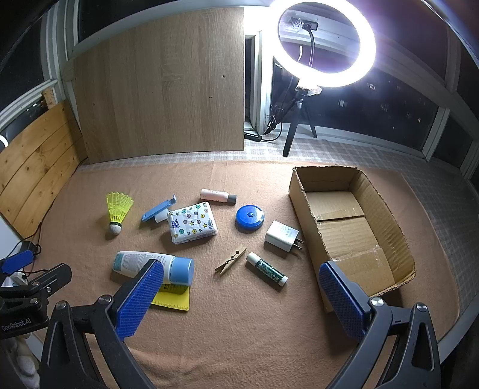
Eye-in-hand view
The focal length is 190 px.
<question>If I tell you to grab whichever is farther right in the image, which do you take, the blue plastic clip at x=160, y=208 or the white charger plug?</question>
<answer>the white charger plug</answer>
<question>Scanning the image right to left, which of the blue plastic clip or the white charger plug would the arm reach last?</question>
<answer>the blue plastic clip</answer>
